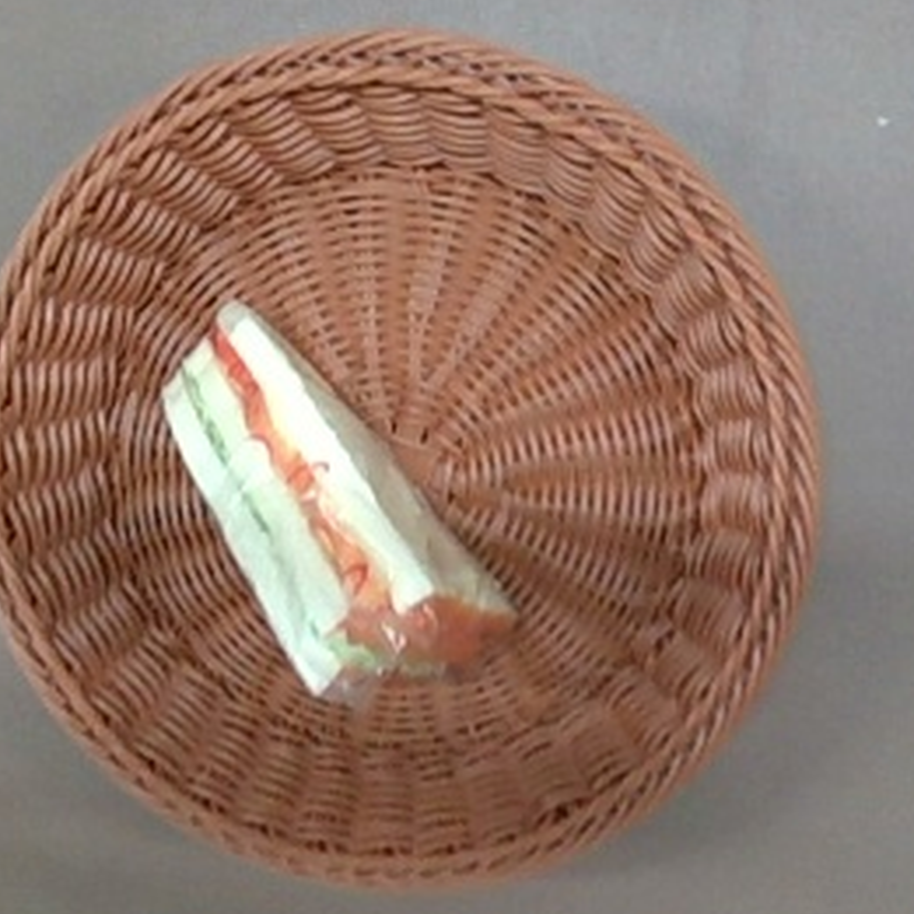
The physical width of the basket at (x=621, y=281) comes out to 29.1 centimetres.
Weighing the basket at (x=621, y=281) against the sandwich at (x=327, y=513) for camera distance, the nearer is the sandwich.
